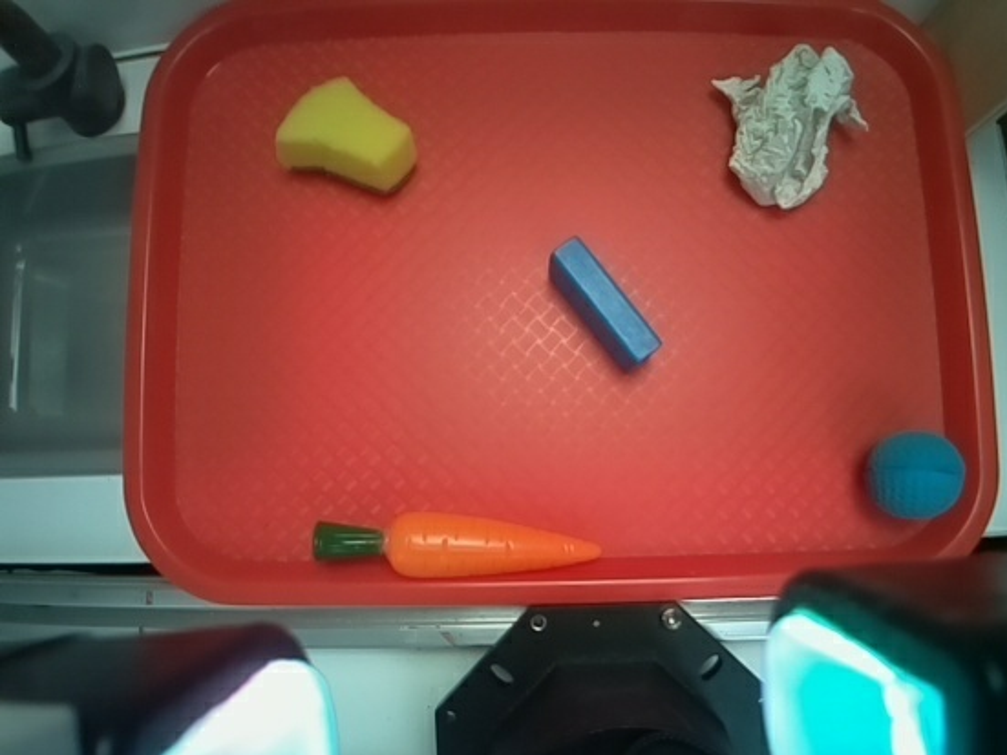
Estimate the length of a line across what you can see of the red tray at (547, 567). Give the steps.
Actual size: about 42.1 cm
Edges: (132, 302), (982, 302)
Apparent size = 982 - 132 = 850 px
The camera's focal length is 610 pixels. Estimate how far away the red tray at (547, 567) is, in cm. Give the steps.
Depth = focal length * actual size / apparent size = 610 * 42.1 / 850 = 30.2 cm
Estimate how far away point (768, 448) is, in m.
0.299
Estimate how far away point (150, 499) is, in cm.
28.0
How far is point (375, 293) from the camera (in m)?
0.300
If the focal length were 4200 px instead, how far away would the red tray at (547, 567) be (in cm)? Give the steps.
Depth = focal length * actual size / apparent size = 4200 * 42.1 / 850 = 208.0 cm
